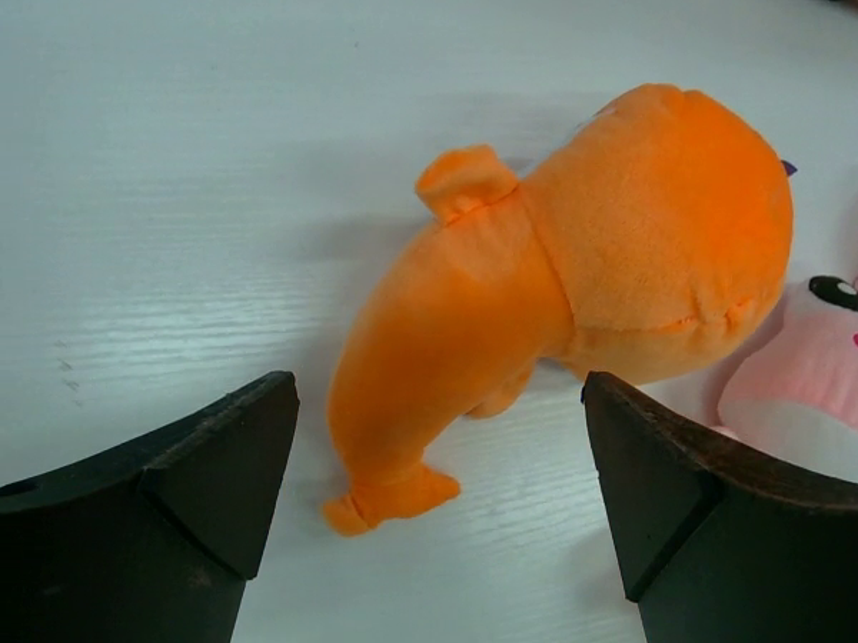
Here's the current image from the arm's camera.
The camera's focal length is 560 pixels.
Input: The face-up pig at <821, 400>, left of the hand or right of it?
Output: Right, that's it.
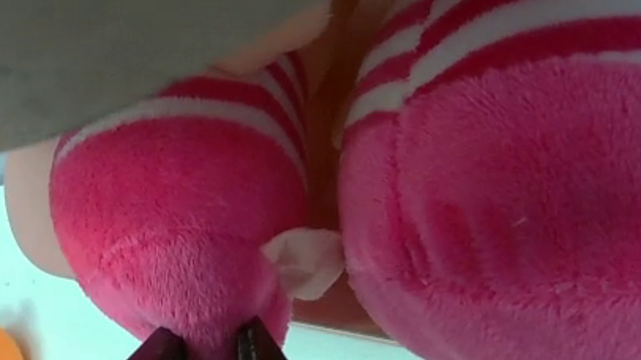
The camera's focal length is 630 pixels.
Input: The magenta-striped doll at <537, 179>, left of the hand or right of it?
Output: Right, that's it.
